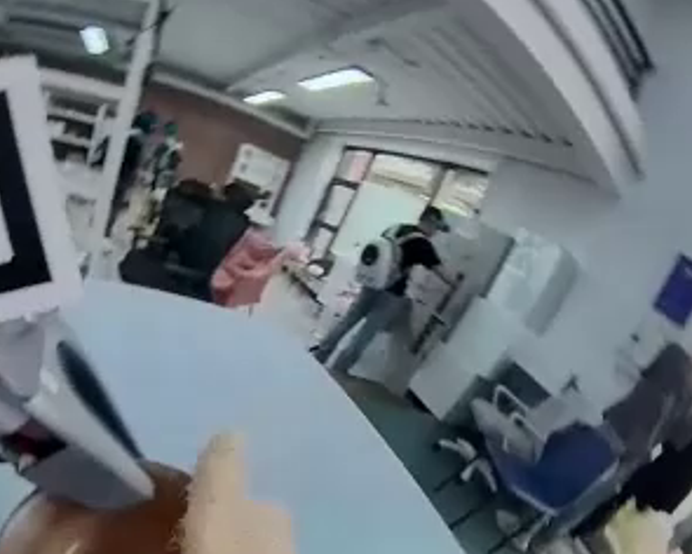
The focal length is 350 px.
Operator: What's the range from the camera to the point at (125, 118)? A rough figure will do.
Robot: 1.2 m
Operator: Depth reading at the point at (376, 402)? A rough figure will do.
Robot: 2.7 m
Operator: Which has the larger distance to the camera, the point at (421, 339) or the point at (52, 477)?
Robot: The point at (421, 339)
Operator: Is the point at (249, 153) nearer the camera than the point at (392, 252) is?
Robot: No
Operator: How far does the camera sit from the point at (376, 271)? A rough figure will do.
Robot: 3.1 m
Operator: Straight-line distance, the point at (376, 271) to the point at (249, 153)? A rough figure will do.
Robot: 3.6 m
